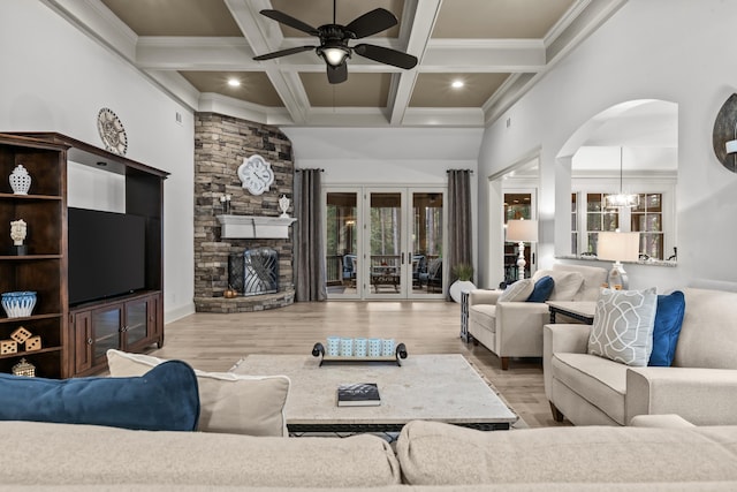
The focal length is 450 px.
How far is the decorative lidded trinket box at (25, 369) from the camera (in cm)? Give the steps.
Endpoints: (12, 367), (36, 367)
True span ≈ 16.9 cm
Span in the image = 36 − 12 = 24 px
Depth = focal length × true span / span in the image = 450 × 16.9 / 24 = 316.9 cm
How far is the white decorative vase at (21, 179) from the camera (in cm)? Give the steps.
Endpoints: (20, 164), (20, 195)
True span ≈ 21.7 cm
Span in the image = 195 − 164 = 31 px
Depth = focal length × true span / span in the image = 450 × 21.7 / 31 = 315.0 cm
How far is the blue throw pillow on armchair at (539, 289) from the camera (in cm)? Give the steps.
Endpoints: (549, 275), (536, 302)
True span ≈ 29.1 cm
Span in the image = √((549 − 536)² + (302 − 275)²) = 30 px
Depth = focal length × true span / span in the image = 450 × 29.1 / 30 = 436.5 cm
